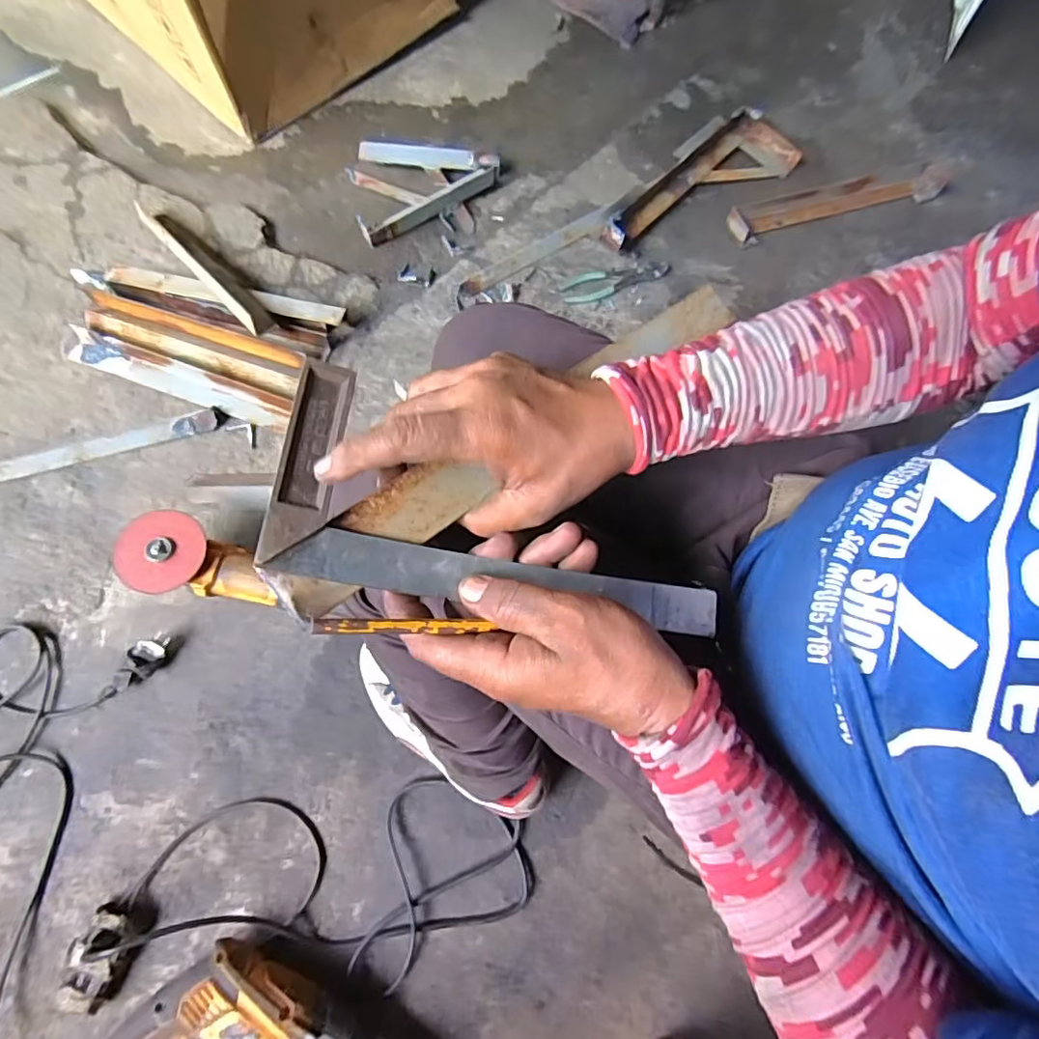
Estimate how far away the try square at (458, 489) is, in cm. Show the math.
Edges: (301, 385), (715, 636)
True size across the view ≈ 26.6 cm
Size in pixels = √((715 - 301)² + (636 - 385)²) = 484 px
Focal length ≈ 570 px
Depth = focal length · true size / size in pixels = 570 · 26.6 / 484 = 31.3 cm
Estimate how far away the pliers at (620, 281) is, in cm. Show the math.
Edges: (559, 293), (670, 271)
True size across the view ≈ 19.6 cm
Size in pixels = √((670 - 559)² + (293 - 271)²) = 113 px
Depth = focal length · true size / size in pixels = 570 · 19.6 / 113 = 98.9 cm
